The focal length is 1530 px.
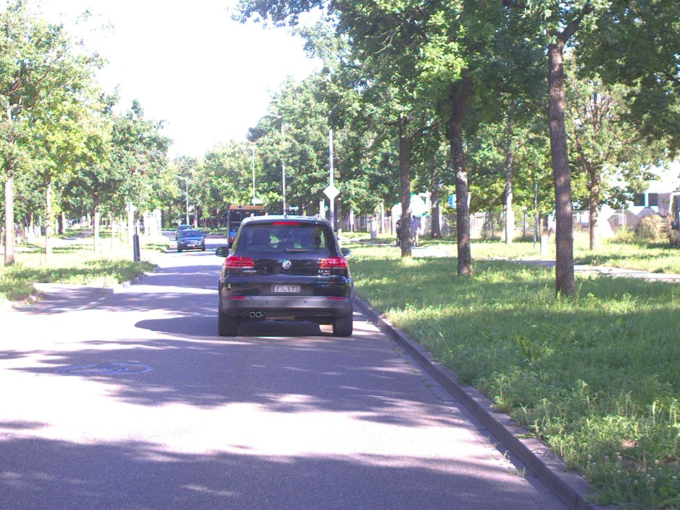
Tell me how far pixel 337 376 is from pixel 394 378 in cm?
64

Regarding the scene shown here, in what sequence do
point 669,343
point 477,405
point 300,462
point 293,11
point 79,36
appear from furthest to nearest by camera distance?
point 79,36 → point 293,11 → point 669,343 → point 477,405 → point 300,462

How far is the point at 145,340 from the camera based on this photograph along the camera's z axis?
2033cm

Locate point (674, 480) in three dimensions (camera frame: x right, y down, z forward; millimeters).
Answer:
(1749, 1172, 8056)

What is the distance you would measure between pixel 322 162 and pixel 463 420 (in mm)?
63761

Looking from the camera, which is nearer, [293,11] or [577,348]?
[577,348]

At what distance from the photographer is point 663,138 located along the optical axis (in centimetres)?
4481

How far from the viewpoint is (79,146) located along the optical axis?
57397 mm

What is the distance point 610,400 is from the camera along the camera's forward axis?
1137 cm

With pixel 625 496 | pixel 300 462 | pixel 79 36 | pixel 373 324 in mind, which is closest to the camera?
pixel 625 496

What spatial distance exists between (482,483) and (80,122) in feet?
158

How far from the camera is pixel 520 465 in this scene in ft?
32.9

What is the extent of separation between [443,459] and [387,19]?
87.4 ft

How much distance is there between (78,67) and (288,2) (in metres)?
17.4

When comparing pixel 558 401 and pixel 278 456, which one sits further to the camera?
pixel 558 401

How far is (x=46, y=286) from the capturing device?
3684 cm

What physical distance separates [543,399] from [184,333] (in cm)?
1044

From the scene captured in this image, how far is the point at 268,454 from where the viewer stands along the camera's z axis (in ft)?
34.0

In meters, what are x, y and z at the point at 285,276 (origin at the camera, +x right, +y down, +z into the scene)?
(-0.70, 0.28, 19.88)

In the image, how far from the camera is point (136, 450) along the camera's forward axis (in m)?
10.5

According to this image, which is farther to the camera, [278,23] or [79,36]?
[79,36]

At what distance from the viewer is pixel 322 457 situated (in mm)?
10287

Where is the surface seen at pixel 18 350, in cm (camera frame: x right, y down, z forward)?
(-417, 123, 1985)
